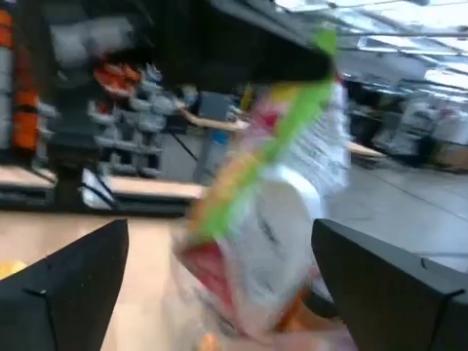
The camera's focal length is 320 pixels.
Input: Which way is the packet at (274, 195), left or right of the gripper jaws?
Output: Looks like right.
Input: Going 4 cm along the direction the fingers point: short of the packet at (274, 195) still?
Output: No.
